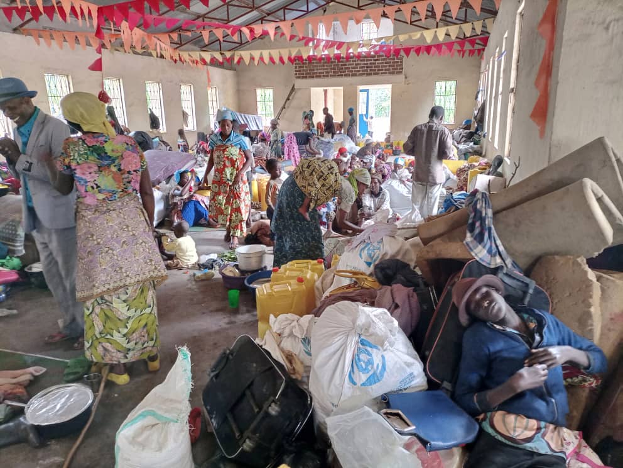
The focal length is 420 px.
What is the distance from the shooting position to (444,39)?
15.3m

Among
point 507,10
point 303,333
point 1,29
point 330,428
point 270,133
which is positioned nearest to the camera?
point 330,428

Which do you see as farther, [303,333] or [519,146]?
[519,146]

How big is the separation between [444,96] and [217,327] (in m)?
15.3

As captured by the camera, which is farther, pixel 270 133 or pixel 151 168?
pixel 270 133

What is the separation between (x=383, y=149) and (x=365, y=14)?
719cm

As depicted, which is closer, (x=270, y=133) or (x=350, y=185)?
(x=350, y=185)

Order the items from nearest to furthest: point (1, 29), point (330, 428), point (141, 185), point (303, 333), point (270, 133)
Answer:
point (330, 428) < point (303, 333) < point (141, 185) < point (1, 29) < point (270, 133)

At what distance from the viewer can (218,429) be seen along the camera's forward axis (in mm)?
1896

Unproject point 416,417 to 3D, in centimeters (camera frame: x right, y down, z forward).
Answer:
(40, 70, 160)

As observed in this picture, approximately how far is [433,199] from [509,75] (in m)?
1.91

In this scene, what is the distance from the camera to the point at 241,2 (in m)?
12.8

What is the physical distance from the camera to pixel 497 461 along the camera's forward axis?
150 cm

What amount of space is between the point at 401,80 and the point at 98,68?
1198 cm

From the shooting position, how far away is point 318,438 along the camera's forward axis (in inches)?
76.2

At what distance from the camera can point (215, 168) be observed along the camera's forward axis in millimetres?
5434

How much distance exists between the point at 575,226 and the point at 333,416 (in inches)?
52.3

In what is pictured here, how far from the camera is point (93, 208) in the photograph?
2500mm

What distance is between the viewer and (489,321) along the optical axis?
163 centimetres

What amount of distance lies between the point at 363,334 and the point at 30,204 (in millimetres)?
2551

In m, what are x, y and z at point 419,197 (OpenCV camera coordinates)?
(1.57, -0.53, 6.09)

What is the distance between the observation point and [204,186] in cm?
687

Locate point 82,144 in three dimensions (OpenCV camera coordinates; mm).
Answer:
(-1346, -526, 2449)
